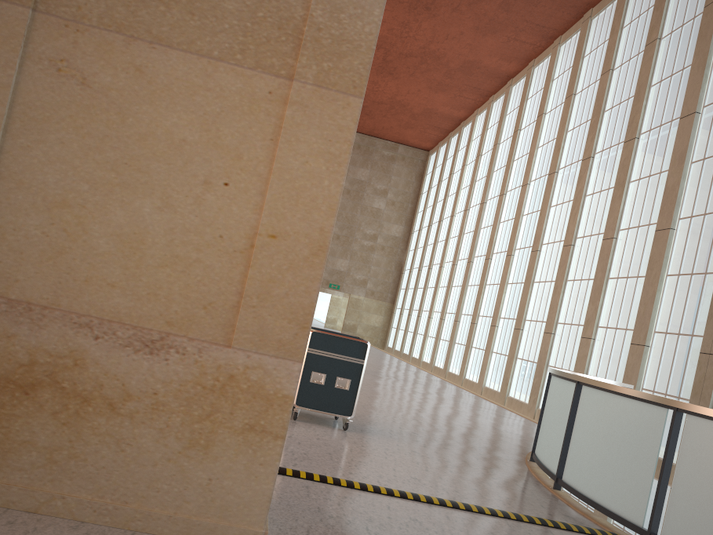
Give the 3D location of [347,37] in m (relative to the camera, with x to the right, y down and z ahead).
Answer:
(-0.07, -1.75, 5.37)

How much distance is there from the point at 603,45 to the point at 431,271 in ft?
76.3

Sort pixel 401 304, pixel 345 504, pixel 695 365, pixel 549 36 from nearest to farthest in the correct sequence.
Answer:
pixel 345 504 < pixel 695 365 < pixel 549 36 < pixel 401 304

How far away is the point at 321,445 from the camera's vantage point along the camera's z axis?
32.0ft

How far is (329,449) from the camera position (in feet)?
31.5

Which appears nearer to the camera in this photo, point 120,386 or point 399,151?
point 120,386

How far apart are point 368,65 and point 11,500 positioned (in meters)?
4.12

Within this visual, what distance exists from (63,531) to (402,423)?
965 cm

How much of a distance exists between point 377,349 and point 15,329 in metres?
44.1

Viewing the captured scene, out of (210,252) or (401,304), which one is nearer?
(210,252)

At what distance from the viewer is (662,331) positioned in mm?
19617

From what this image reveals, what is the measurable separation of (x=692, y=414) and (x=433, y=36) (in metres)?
32.9

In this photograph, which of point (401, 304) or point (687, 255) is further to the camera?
point (401, 304)

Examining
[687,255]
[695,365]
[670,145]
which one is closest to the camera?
[695,365]

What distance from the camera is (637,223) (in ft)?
74.0

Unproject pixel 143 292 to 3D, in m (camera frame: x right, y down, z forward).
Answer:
(-1.57, 0.19, 5.12)

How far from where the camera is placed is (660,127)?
22.6 meters

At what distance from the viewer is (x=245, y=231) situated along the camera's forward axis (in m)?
5.24

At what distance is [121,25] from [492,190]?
35643 millimetres

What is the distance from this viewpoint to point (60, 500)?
4926mm

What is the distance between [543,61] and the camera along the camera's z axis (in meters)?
36.0

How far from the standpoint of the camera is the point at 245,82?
5286 millimetres

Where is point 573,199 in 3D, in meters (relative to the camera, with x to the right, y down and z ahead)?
(8.62, -2.68, 27.67)
